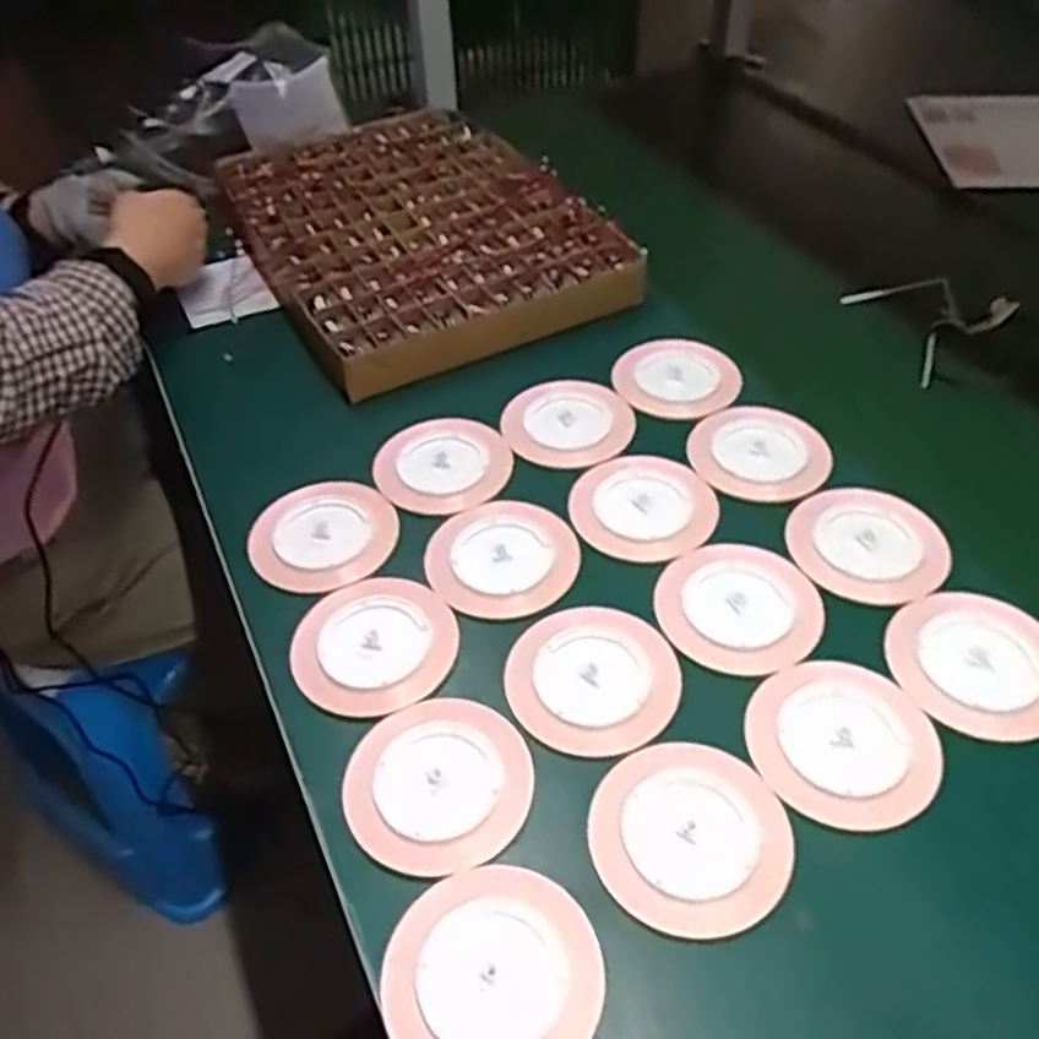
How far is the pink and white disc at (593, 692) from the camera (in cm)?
52.6
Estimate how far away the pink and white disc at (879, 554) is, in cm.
59.0
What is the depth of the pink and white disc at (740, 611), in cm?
55.9
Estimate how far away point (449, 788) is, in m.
0.480
